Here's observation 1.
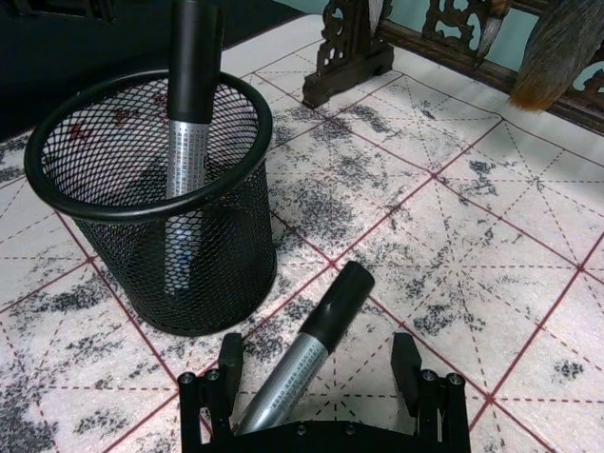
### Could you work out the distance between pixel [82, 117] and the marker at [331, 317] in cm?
14.4

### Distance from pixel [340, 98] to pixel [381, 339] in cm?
21.4

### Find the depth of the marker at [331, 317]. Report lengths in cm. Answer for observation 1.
17.6

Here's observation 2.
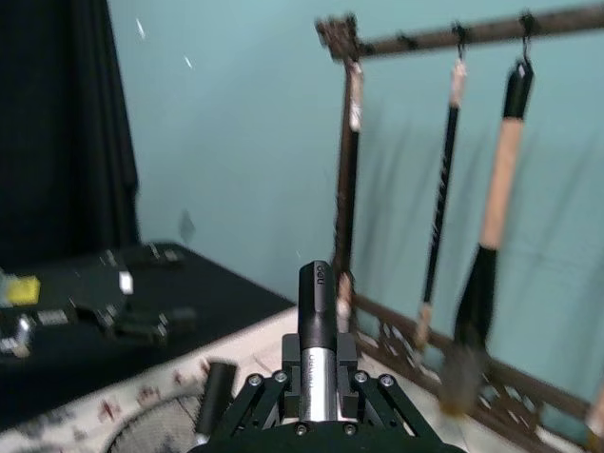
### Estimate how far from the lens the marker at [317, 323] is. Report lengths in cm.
16.1

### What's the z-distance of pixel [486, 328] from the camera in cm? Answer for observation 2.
26.3

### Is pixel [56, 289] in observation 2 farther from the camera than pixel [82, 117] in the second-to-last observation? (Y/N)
Y.

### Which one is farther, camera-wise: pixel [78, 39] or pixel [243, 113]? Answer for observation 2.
pixel [78, 39]

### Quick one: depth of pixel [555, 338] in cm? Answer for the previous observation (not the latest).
18.7

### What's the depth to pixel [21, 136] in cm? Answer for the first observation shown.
28.9

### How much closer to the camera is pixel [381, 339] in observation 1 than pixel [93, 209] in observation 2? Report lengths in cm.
71.5

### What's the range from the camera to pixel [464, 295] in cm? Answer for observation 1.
20.3

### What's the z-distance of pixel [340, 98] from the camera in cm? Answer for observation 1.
32.1

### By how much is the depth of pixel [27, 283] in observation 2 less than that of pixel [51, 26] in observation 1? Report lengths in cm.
9.9

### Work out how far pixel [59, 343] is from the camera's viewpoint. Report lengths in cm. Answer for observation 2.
45.9

